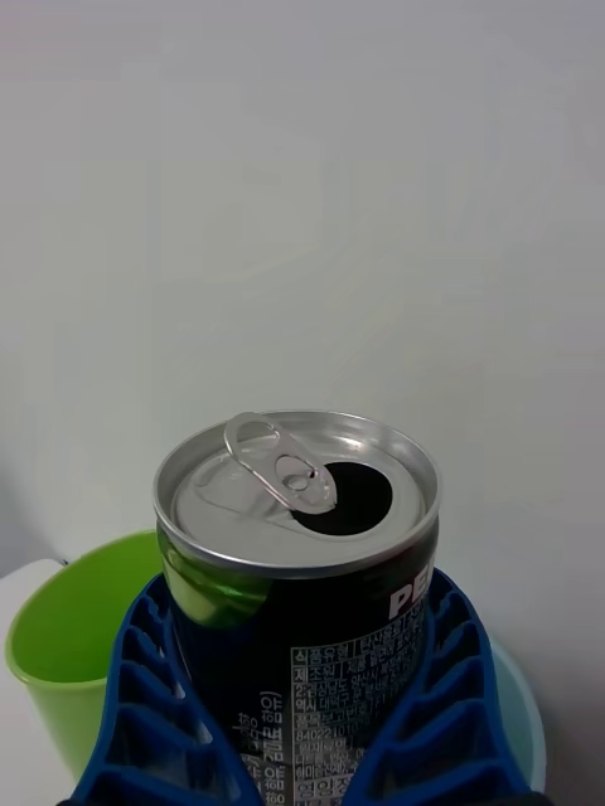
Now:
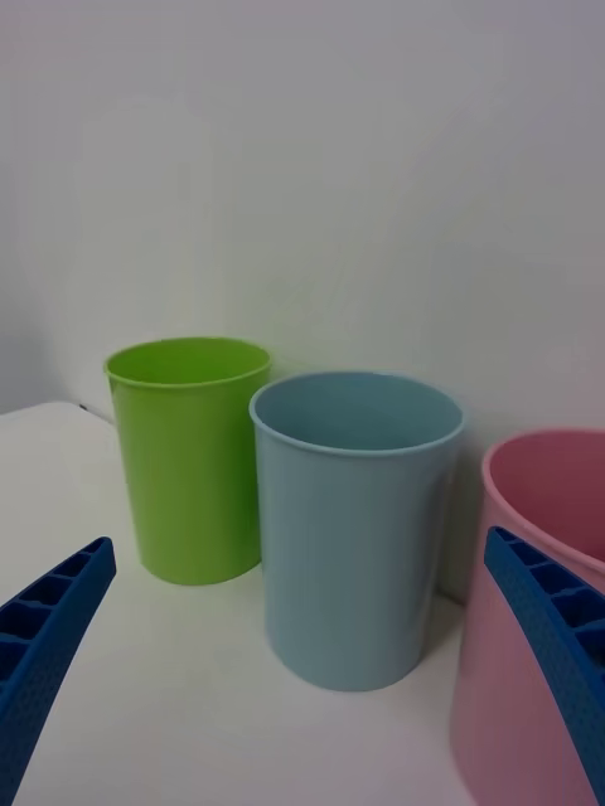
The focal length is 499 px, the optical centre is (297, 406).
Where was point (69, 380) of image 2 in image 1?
[49, 538]
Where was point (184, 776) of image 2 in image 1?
out of view
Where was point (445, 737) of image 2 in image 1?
out of view
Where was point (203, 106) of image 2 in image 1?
[104, 251]
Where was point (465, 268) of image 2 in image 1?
[484, 455]
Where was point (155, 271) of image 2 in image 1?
[100, 435]
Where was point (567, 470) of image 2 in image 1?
out of view
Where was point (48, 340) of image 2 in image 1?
[20, 496]
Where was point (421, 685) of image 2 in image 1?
out of view
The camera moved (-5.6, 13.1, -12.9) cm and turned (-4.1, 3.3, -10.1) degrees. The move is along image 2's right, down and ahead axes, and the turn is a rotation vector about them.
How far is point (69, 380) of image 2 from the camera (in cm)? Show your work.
In image 1: (49, 538)
Lens distortion: small
Without the rotation = (49, 538) rotated by (4.1, -3.3, 10.1) degrees = (-1, 456)
Disparity in y = 456 - 380 = 76 px
Pixels from centre = 456 - 406 = 50 px
Depth = (focal length * move down - pixels from centre * move ahead) / disparity = (499 * 13.1 - 50 * (-12.9)) / 76 = (6536.9 - (-645)) / 76 = 7181.9 / 76 = 94.5 cm
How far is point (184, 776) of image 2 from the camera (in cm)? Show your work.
In image 1: out of view, so can't triangulate
Depth by eye ≈ 34.0 cm
